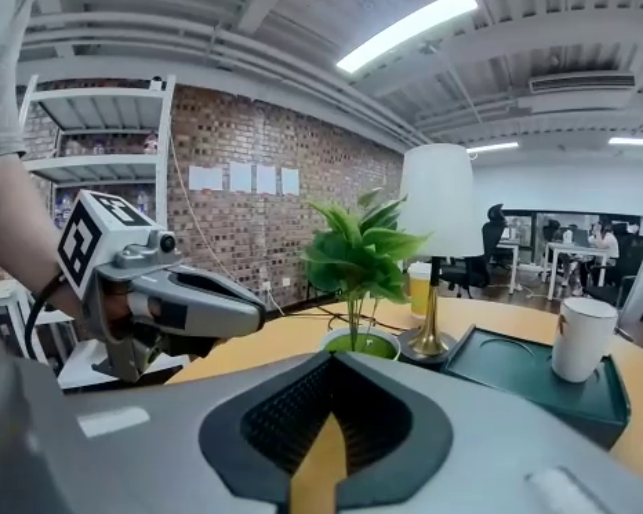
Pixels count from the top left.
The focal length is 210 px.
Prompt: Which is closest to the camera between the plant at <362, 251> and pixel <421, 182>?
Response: the plant at <362, 251>

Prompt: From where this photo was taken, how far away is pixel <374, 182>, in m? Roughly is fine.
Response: 3.2 m

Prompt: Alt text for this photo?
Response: A wide-angle view from a gripper facing a table with a plant and a lamp in an office with a brick wall.

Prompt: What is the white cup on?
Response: A dark green tray

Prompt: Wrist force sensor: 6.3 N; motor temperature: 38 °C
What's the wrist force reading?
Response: The wrist force sensor reads 6.3 N.

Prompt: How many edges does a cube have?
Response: 12 edges

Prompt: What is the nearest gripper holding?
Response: It isn't holding anything; its jaws are open over the table.

